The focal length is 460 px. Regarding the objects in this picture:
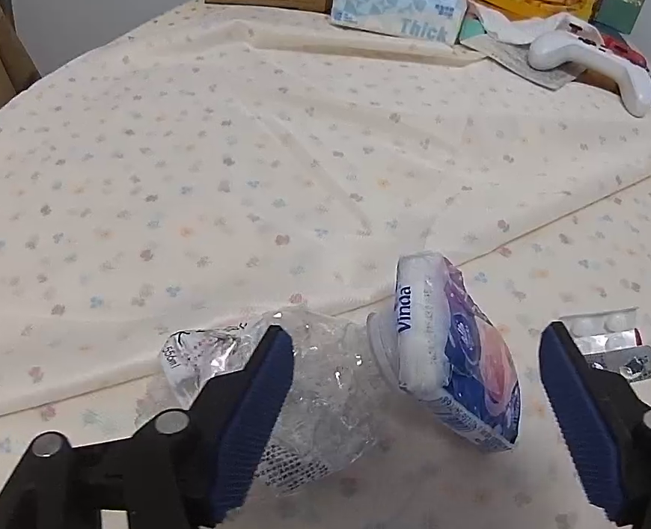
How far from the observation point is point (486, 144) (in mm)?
305

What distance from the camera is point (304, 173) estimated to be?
0.281m

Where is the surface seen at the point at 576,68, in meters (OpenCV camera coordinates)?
(0.300, -0.237, 0.462)

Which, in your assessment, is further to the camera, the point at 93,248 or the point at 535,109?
the point at 535,109

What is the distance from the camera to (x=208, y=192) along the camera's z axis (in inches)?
10.41

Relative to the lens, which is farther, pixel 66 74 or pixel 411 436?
pixel 66 74

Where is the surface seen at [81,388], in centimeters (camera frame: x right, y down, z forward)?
(-10.7, 5.5, 17.5)

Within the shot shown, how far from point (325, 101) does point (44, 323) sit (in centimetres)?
24.3

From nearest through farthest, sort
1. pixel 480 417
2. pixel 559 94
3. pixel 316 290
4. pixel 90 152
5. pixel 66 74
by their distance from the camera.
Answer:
pixel 480 417 → pixel 316 290 → pixel 90 152 → pixel 66 74 → pixel 559 94

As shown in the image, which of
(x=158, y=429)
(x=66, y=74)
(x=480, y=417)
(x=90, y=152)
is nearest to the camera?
(x=158, y=429)

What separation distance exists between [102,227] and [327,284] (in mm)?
133

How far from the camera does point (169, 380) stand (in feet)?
0.553

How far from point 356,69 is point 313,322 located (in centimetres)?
28.0

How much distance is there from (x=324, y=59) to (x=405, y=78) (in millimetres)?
78

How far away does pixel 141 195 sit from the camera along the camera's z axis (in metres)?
0.260

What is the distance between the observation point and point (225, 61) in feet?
1.206

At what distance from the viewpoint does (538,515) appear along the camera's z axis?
15.2 cm

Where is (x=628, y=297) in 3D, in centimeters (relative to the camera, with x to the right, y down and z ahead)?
(17.6, 2.4, 22.8)

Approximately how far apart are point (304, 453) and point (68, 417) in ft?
0.343

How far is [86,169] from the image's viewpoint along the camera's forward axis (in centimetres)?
27.2

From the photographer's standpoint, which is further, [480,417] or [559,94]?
[559,94]

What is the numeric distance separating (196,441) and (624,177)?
0.340 m

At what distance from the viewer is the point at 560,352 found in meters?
0.094
